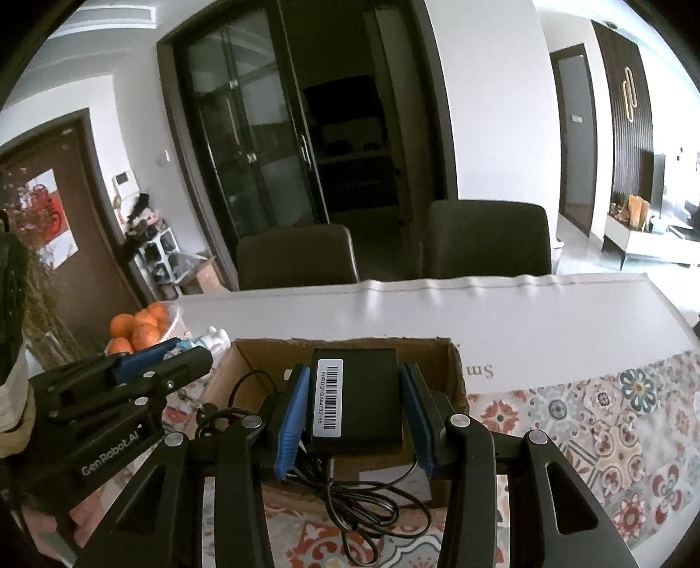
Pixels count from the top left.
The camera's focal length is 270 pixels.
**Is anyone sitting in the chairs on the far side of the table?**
No, both are empty.

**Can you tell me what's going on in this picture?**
A gripper holds a black block with a cable over an open cardboard box on a dining table, with chairs, a glass sliding door and a living area behind.

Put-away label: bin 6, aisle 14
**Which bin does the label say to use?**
The label says to use bin 6.

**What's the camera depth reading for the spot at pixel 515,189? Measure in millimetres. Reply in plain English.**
Close to 1101 mm.

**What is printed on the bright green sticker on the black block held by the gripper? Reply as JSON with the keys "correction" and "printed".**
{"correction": "The sticker is white, not bright green", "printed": "a barcode with a line of small characters"}

